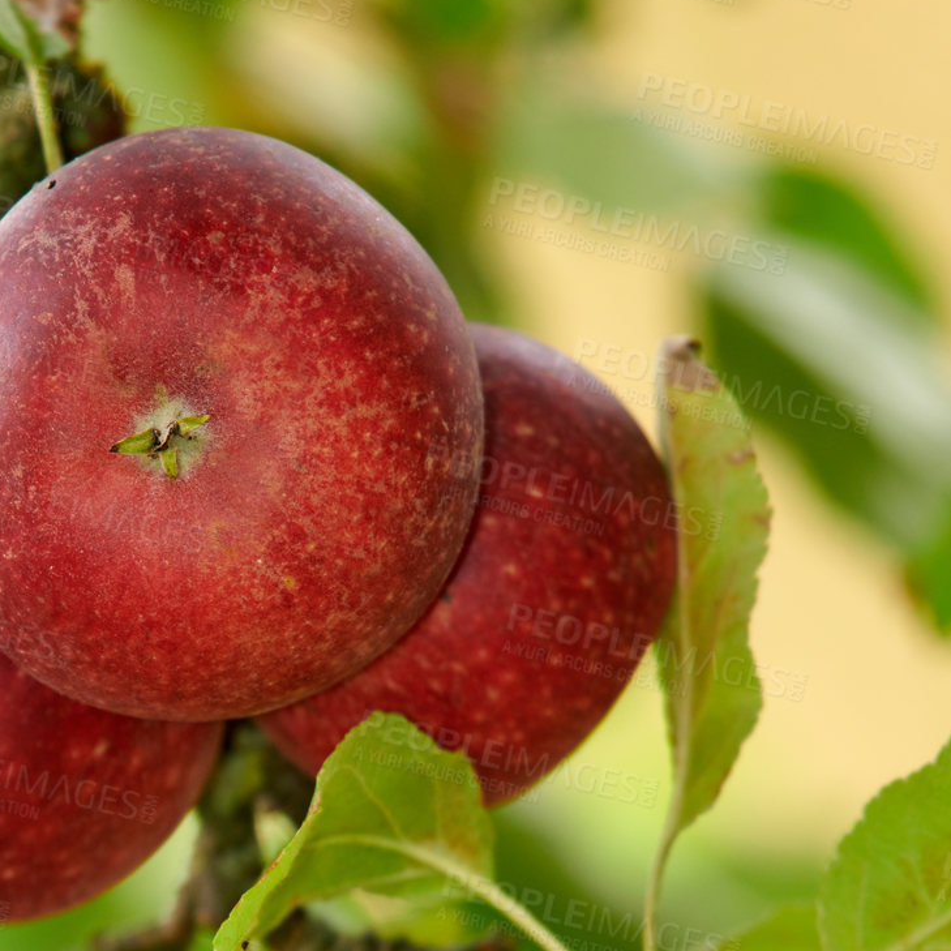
how about the spot at pixel column 4, row 753, is it farther than 20 centimetres from the camera
(A) No
(B) Yes
B
Please report the distance between the lens and the cluster of apple located at column 73, row 718.
(A) 36.6 centimetres
(B) 19.2 centimetres
A
Which is nearer to the camera, would you say: the ripe red apple located at column 198, row 428 or the leaf stem located at column 539, row 939?
(A) the ripe red apple
(B) the leaf stem
A
What's the distance to the green leaf located at column 706, row 582 from the camera position?
(A) 36.8 centimetres
(B) 69.6 centimetres
(C) 248.2 centimetres
(D) 131.4 centimetres
A
How far does the spot at pixel column 101, row 260 lie from the point of view of this shot?
(A) 32.3 centimetres
(B) 53.9 centimetres
A
Give the depth of the spot at pixel column 347, row 512 relative to the camera.
(A) 19.9 centimetres
(B) 32.9 centimetres
B
What's the depth of the spot at pixel column 378, row 376 in this frame?
(A) 53.9 centimetres
(B) 88.7 centimetres
(C) 32.7 centimetres
(D) 146.0 centimetres
C
